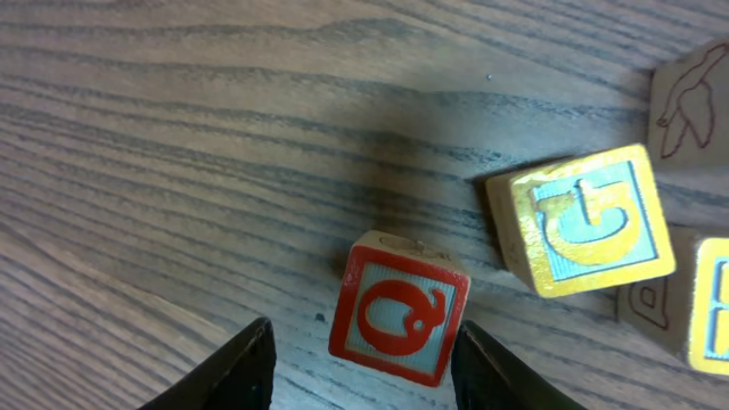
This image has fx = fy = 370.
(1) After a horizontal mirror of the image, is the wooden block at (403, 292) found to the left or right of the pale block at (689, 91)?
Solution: right
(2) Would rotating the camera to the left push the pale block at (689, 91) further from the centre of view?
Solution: yes
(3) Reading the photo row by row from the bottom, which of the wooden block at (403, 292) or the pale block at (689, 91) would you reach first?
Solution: the wooden block
